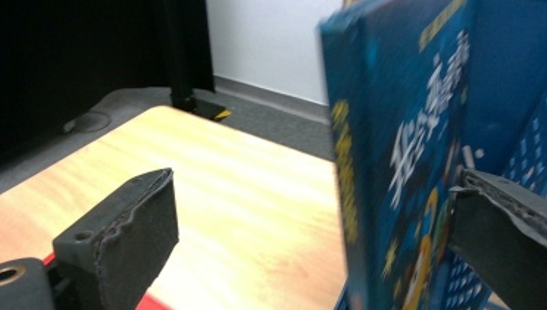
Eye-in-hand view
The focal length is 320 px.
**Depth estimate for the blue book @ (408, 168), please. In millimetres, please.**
130 mm

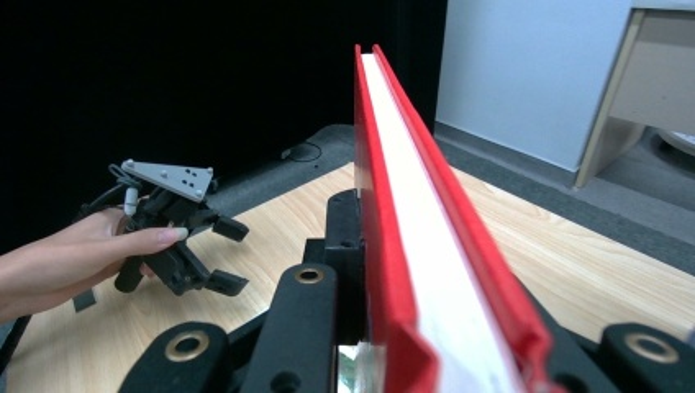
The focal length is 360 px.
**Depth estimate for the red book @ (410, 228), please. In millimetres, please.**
65 mm

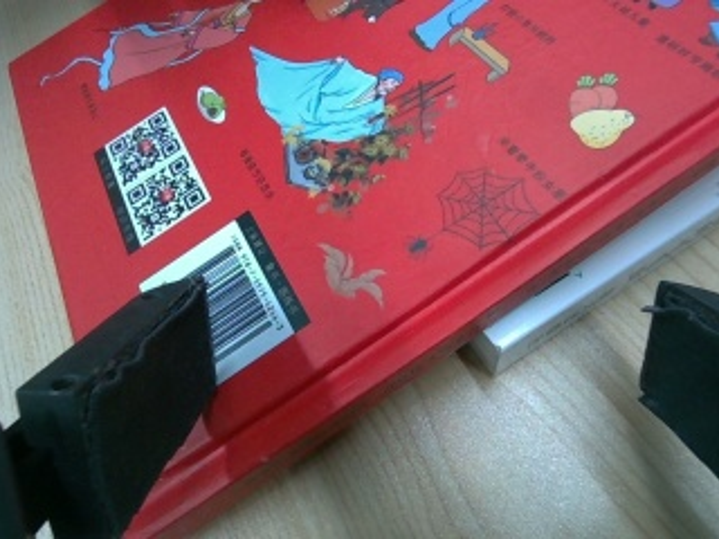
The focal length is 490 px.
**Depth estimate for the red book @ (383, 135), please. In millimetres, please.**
103 mm

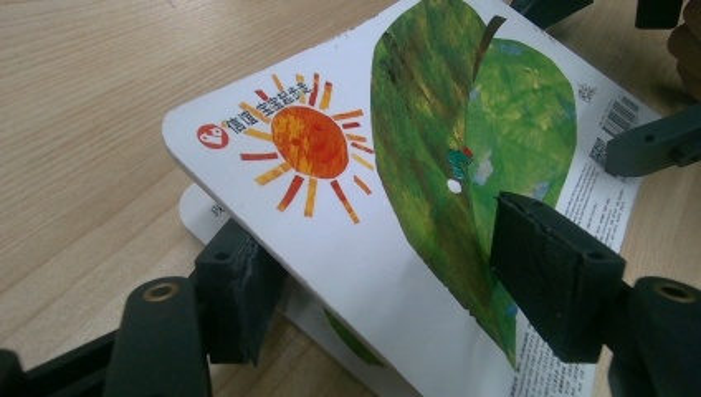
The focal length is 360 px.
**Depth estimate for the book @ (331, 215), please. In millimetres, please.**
83 mm

